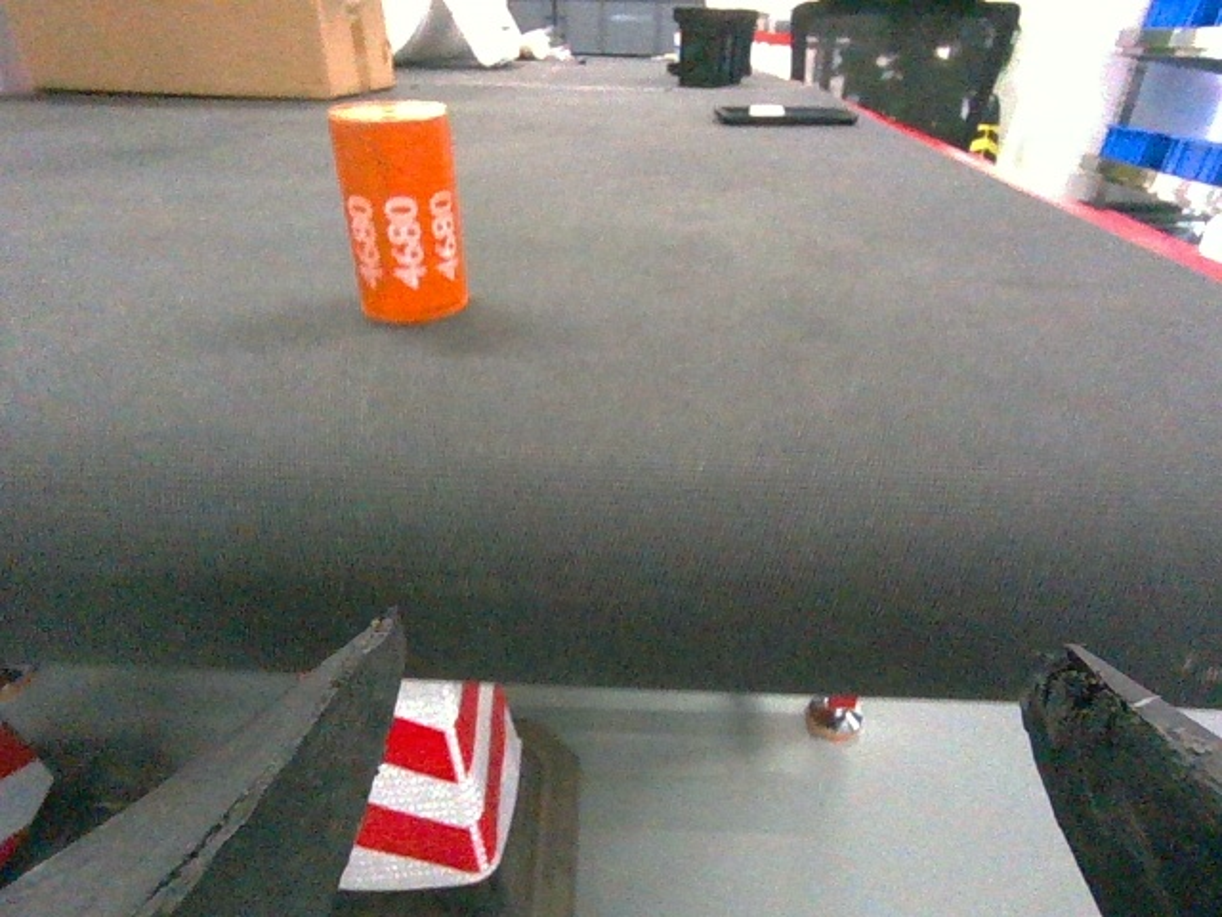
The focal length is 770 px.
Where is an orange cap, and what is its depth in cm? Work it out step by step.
Position in the image: (392, 148)
Endpoints: (345, 218), (457, 201)
Size in the image = √((457 - 345)² + (218 - 201)²) = 113 px
Physical size ≈ 4.4 cm
Depth = focal length · physical size / size in the image = 770 · 4.4 / 113 = 30.0 cm
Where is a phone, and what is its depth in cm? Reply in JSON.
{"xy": [745, 115], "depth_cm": 93.5}
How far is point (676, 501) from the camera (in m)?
0.23
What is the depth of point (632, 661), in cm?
23.9
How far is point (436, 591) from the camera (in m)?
0.23
